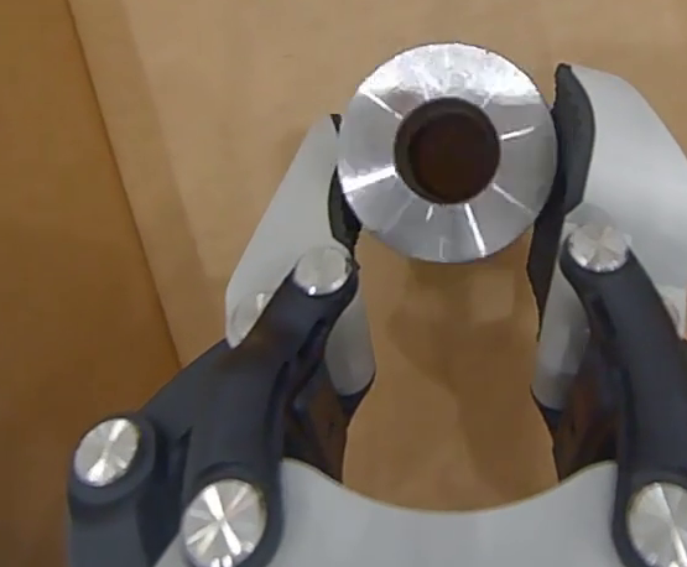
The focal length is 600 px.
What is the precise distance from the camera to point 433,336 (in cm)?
16.1

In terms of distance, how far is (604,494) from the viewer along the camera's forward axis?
64 millimetres

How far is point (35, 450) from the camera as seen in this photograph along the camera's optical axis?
0.456 feet

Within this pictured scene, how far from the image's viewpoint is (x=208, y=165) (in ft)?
0.55

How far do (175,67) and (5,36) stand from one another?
0.04 metres

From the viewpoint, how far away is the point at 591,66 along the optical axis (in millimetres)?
134

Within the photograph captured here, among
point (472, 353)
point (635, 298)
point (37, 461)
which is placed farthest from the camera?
point (472, 353)

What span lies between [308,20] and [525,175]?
0.09 metres

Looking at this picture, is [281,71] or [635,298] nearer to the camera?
[635,298]

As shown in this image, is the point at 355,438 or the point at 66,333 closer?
the point at 66,333

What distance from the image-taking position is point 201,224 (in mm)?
172

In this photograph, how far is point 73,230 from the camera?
15.8cm

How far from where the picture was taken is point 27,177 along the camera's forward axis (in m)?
0.15

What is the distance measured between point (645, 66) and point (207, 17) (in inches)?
4.60

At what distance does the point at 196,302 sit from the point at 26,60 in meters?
0.07

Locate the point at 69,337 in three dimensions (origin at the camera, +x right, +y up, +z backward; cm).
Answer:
(-5.9, -1.0, -15.2)

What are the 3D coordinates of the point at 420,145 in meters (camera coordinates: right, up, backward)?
(0.012, 0.023, -0.101)

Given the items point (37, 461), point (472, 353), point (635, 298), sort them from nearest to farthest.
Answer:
point (635, 298), point (37, 461), point (472, 353)

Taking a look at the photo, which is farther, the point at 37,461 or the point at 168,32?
the point at 168,32

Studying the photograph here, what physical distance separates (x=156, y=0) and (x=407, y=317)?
0.11 metres

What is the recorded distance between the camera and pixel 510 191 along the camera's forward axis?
0.10 meters

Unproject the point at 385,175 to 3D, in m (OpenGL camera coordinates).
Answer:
(0.006, 0.017, -0.100)

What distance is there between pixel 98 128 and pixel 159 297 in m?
0.05
